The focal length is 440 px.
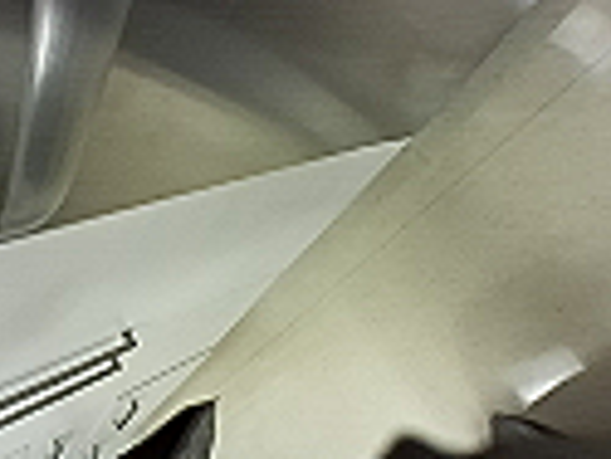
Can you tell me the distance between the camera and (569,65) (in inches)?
27.90

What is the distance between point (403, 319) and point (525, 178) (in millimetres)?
409

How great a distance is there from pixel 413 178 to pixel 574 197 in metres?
0.283

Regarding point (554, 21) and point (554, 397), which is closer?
point (554, 21)

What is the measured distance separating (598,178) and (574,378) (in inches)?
14.15

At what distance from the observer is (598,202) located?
2.399 feet

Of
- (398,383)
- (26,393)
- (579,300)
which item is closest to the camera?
(26,393)

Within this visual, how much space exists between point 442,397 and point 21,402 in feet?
2.723

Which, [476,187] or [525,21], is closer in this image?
[525,21]

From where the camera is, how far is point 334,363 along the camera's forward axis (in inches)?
47.50

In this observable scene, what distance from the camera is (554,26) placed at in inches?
27.83

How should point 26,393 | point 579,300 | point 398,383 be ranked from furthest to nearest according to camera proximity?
point 398,383, point 579,300, point 26,393

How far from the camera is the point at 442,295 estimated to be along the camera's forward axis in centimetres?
94.1

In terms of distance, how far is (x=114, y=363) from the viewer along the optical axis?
0.820m

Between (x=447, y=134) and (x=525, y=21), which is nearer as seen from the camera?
(x=525, y=21)

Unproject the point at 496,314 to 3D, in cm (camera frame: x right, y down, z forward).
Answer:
(36.8, 16.6, 87.7)

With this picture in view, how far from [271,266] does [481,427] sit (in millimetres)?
560

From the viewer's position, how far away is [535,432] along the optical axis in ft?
1.984

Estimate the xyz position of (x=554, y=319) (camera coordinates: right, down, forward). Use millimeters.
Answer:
(443, 162, 813)

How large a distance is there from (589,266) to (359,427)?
72.4cm

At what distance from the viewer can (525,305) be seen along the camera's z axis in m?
0.839

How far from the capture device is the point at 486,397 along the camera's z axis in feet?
3.058

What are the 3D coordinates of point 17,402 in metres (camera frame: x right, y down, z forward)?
(-0.443, 0.268, 0.657)
